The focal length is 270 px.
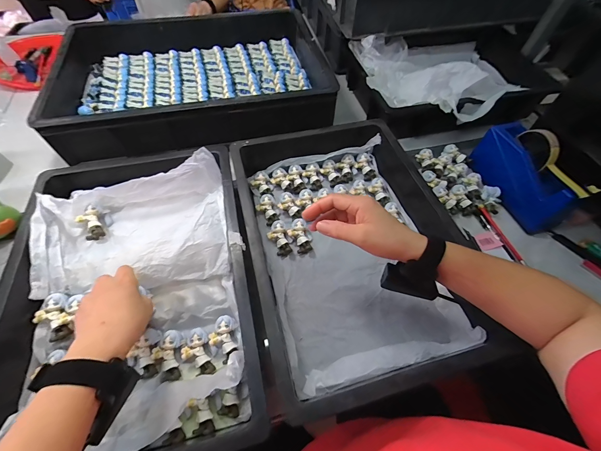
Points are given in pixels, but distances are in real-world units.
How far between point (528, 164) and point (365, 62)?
0.442 metres

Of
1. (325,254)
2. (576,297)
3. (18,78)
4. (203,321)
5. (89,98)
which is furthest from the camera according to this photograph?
(18,78)

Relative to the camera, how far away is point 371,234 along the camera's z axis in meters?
0.315

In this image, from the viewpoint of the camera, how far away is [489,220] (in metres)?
0.507

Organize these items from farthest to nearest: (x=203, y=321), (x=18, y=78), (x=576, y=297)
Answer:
(x=18, y=78) → (x=203, y=321) → (x=576, y=297)

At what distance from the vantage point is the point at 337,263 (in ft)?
1.586

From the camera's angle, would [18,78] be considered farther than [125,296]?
Yes

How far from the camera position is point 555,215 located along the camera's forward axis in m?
0.455

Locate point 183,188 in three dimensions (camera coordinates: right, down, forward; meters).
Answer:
(-0.193, -0.062, 0.455)

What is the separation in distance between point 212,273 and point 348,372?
23.5cm

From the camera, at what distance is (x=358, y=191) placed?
0.544 metres

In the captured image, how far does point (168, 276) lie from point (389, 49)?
30.46 inches

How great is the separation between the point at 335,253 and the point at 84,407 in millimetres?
374

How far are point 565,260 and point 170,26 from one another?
1034mm

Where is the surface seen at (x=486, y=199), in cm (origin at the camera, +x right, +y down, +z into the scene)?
(35.3, -5.0, 52.1)

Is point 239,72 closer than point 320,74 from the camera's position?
No

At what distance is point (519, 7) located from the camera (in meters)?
0.726

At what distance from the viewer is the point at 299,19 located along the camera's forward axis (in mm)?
737

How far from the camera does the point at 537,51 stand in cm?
76.2

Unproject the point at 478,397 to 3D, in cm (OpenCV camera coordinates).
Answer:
(28.1, 27.1, 43.2)

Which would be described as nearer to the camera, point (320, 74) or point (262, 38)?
point (320, 74)

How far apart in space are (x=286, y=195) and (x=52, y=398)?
1.339 feet

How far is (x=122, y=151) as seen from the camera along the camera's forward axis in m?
0.597
